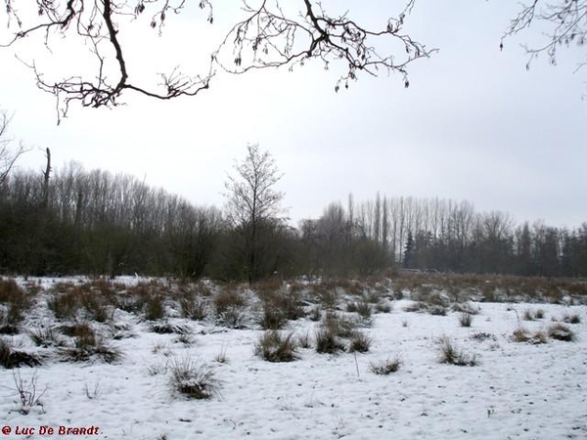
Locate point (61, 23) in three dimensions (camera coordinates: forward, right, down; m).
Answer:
(2.72, -1.50, -1.27)

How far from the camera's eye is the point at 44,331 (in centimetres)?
671

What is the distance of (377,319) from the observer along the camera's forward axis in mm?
10812

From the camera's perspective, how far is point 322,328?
27.3ft

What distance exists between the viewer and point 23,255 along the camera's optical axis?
57.3 ft

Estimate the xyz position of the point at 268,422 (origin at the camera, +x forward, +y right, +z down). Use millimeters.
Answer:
(4164, -247, 2013)

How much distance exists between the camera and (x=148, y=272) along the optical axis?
19422mm

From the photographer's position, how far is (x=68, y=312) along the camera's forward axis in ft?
26.8

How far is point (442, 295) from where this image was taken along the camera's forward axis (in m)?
16.8

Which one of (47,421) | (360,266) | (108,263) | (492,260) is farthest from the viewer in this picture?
(492,260)

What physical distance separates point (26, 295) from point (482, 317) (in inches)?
449

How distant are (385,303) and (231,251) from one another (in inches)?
262

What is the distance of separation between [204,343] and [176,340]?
1.61ft

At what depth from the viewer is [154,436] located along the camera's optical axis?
372cm

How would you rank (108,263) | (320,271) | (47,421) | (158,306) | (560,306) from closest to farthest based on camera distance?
(47,421)
(158,306)
(560,306)
(108,263)
(320,271)

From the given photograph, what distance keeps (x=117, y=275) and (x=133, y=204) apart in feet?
98.7

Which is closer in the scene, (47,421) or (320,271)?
(47,421)

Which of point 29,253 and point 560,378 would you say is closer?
point 560,378

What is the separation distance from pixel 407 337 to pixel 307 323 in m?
2.32

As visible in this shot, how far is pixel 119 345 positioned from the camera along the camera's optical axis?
6.72m

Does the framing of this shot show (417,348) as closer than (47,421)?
No

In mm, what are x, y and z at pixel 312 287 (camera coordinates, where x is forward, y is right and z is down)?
(14453, 657, 2341)

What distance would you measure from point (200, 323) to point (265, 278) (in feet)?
25.1
